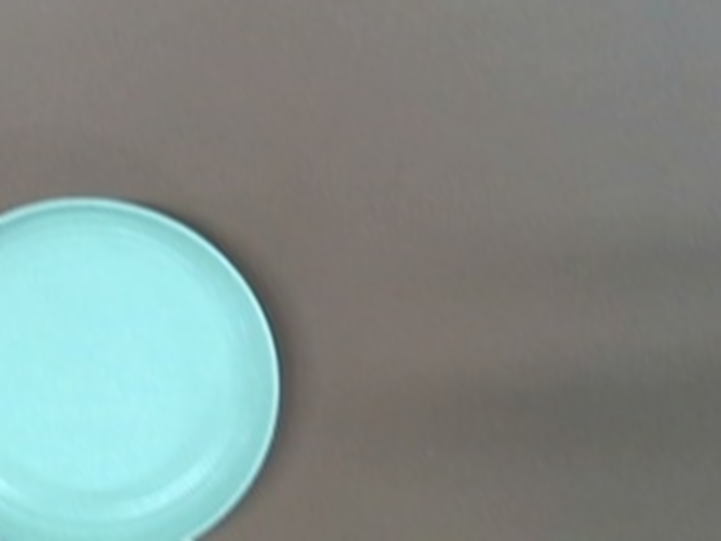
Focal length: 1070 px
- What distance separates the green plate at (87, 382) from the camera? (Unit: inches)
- Approximately 21.8 in.
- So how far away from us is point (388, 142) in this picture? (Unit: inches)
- Approximately 21.8 in.
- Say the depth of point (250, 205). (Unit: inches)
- Approximately 21.7 in.
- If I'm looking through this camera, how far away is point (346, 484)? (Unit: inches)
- Approximately 23.3 in.
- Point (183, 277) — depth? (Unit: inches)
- Approximately 21.5 in.
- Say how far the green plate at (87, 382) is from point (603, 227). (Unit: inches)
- Approximately 11.0 in.
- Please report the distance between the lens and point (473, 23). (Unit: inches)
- Approximately 21.6 in.
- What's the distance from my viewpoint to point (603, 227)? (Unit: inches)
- Approximately 22.9 in.
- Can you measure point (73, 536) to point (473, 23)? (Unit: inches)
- Approximately 13.4 in.
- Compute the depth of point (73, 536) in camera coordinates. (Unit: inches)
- Approximately 22.1 in.
